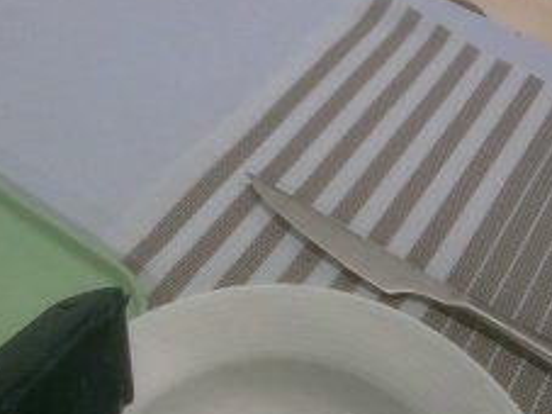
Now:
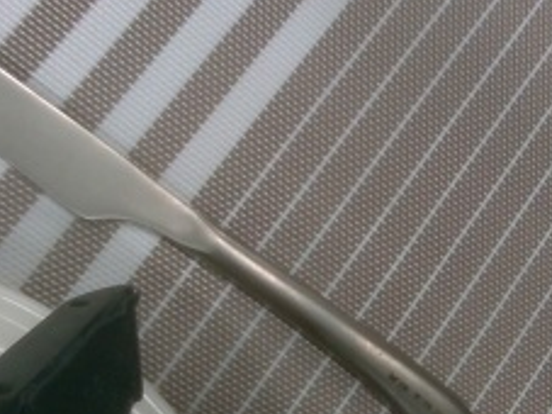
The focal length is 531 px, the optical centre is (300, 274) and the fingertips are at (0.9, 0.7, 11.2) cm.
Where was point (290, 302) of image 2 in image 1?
[514, 338]
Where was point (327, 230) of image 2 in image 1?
[528, 294]
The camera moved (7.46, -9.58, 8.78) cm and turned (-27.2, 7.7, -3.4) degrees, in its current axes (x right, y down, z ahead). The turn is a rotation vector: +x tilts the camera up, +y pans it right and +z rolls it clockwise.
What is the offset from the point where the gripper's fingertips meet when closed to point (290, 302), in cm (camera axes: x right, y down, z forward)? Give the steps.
Match in image 1: (514, 338)
Lens distortion: small
With the camera's turn undone = (514, 338) rotated by (27.2, -7.7, 3.4) degrees = (446, 91)
Parallax in y = 91 − 302 = -211 px
Pixels from centre = 91 − 274 = -183 px
Depth = (focal length × move down − pixels from centre × move ahead) / parallax = (531 × (-9.58) − (-183) × 8.78) / (-211) = (-5086.98 − (-1606.74)) / (-211) = -3480.24 / (-211) = 16.5 cm
Right of the camera = (x − centre x) × depth / focal length = (290 − 300) × 16.5 / 531 = -0.3 cm
Down from the camera = (y − centre y) × depth / focal length = (302 − 274) × 16.5 / 531 = 0.9 cm
Offset = (right, down, depth) − fingertips = (-0.3, 0.9, 16.5) − (0.9, 0.7, 11.2) = (-1.2, 0.2, 5.3) cm
Would closing now pinch that exact spot? no
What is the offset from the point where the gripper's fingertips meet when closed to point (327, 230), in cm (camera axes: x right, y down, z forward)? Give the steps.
Match in image 1: (528, 294)
Lens distortion: small
With the camera's turn undone = (528, 294) rotated by (27.2, -7.7, 3.4) degrees = (470, 44)
Parallax in y = 44 − 230 = -186 px
Pixels from centre = 44 − 274 = -230 px
Depth = (focal length × move down − pixels from centre × move ahead) / parallax = (531 × (-9.58) − (-230) × 8.78) / (-186) = (-5086.98 − (-2019.4)) / (-186) = -3067.58 / (-186) = 16.5 cm
Right of the camera = (x − centre x) × depth / focal length = (327 − 300) × 16.5 / 531 = 0.8 cm
Down from the camera = (y − centre y) × depth / focal length = (230 − 274) × 16.5 / 531 = -1.4 cm
Offset = (right, down, depth) − fingertips = (0.8, -1.4, 16.5) − (0.9, 0.7, 11.2) = (-0.1, -2.1, 5.3) cm
Would closing now pinch that exact spot? no
